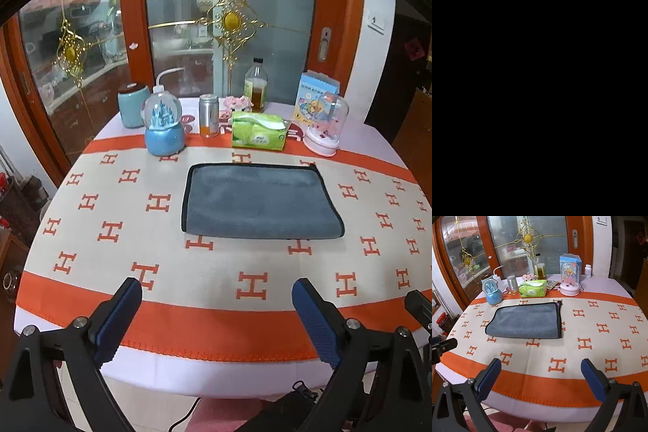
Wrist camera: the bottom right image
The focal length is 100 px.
1. Is distance camera to the tissue pack near (533, 289) smaller than 40 centimetres? True or false?
false
2. Distance between the tissue pack near (533, 289) and the cloth near (540, 385) please
I need it in cm. No need to be exact. Don't use digits.
forty-three centimetres
3. What's the distance to the cloth near (540, 385) from the camera position? I need it in cm. No need to be exact. Don't use digits.
twenty-four centimetres
4. Depth to point (606, 376), please. I need it in cm. No need to be exact. Don't use digits.
twenty-two centimetres
5. Can you tell if point (598, 366) is closer to the camera than point (518, 279)? True or false?
true
